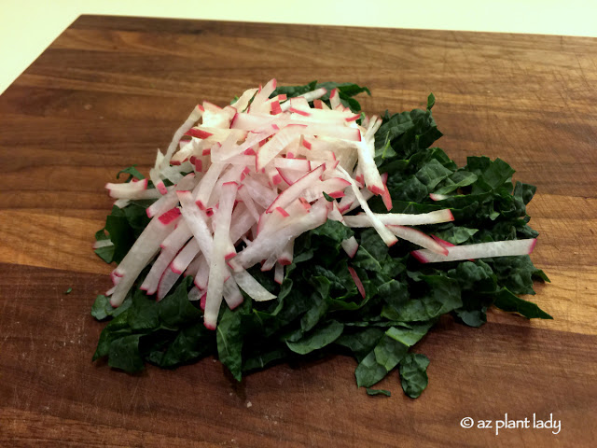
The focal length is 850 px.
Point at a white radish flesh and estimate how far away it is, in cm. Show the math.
Location: (478, 251)
Endpoints: (414, 257), (535, 243)
Size in the image = sqrt((535 - 414)^2 + (257 - 243)^2) = 122 px
Real size: about 5.1 cm
Distance = focal length * real size / size in the image = 850 * 5.1 / 122 = 35.5 cm
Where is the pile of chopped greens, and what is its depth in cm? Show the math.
Location: (330, 283)
Endpoints: (99, 346), (528, 219)
Size in the image = sqrt((528 - 99)^2 + (346 - 219)^2) = 447 px
Real size: about 18.3 cm
Distance = focal length * real size / size in the image = 850 * 18.3 / 447 = 34.8 cm
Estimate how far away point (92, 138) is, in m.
0.445
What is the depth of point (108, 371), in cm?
34.6
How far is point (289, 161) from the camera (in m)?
0.348
